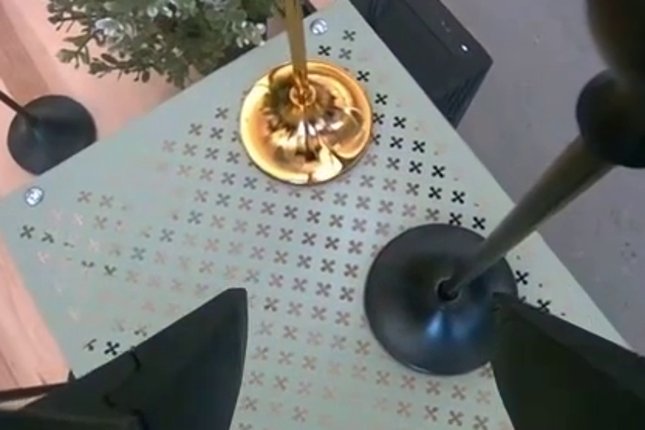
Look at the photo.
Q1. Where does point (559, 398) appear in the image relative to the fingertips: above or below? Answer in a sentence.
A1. Point (559, 398) appears below the fingertips in the image.

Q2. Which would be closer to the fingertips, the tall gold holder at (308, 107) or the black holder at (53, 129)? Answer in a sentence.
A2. When the tall gold holder at (308, 107) and the black holder at (53, 129) are compared by distance to the fingertips, the closer is the tall gold holder.

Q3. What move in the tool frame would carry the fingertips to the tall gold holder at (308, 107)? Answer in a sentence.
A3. Using the gripper's own axes, the move from the fingertips to the tall gold holder at (308, 107) is 1.6 cm to the left, 2.5 cm up and 14.0 cm forward.

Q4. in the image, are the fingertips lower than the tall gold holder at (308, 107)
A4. Yes.

